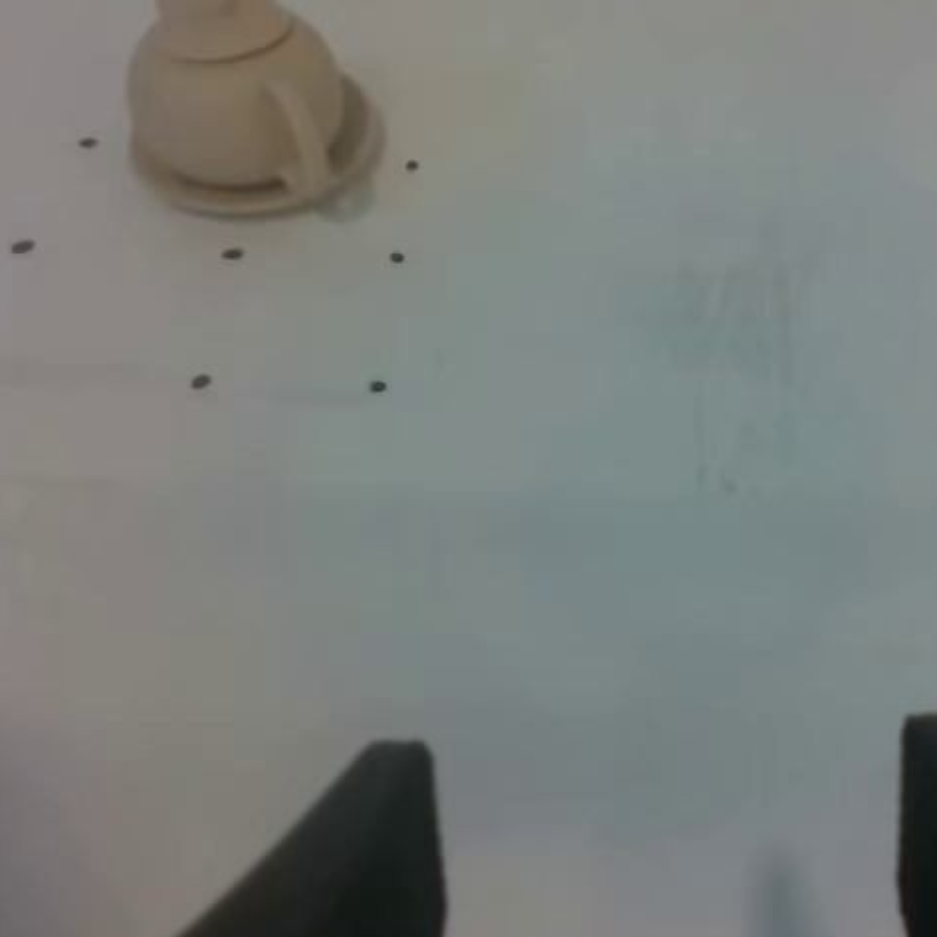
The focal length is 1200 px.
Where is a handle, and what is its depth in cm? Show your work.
Location: (308, 177)
Endpoints: (287, 84), (310, 197)
Size in pixels = √((310 − 287)² + (197 − 84)²) = 115 px
Real size ≈ 4.8 cm
Distance from the camera = focal length × real size ÷ size in pixels = 1200 × 4.8 ÷ 115 = 50.1 cm
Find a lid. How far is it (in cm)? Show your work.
Location: (203, 30)
Endpoints: (157, 30), (288, 30)
Size in pixels = 288 − 157 = 131 px
Real size ≈ 5.0 cm
Distance from the camera = focal length × real size ÷ size in pixels = 1200 × 5.0 ÷ 131 = 45.8 cm
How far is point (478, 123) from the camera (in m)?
0.572
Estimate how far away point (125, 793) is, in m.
0.376
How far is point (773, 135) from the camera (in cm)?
57.4
